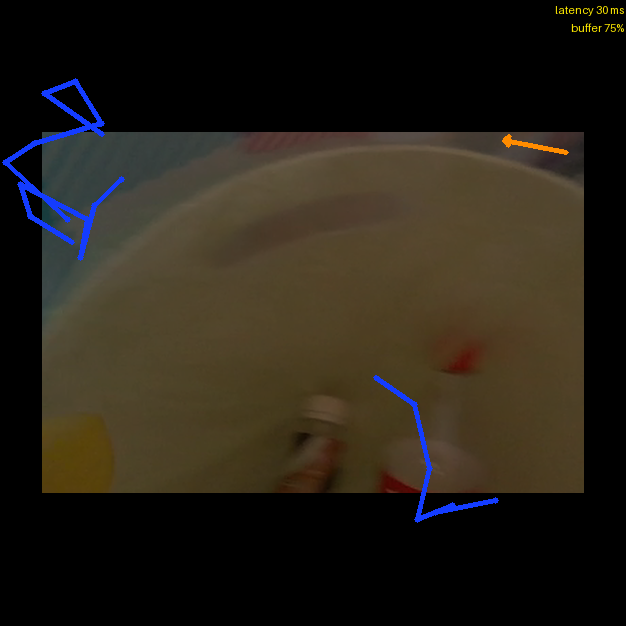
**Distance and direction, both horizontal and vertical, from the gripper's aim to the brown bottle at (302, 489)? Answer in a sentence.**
In the wrist camera view, aligning the jaws with the brown bottle at (302, 489) takes a move of 4.7 centimeters to the left and 23.3 centimeters down.

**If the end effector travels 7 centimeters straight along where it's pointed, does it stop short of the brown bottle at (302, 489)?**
Yes

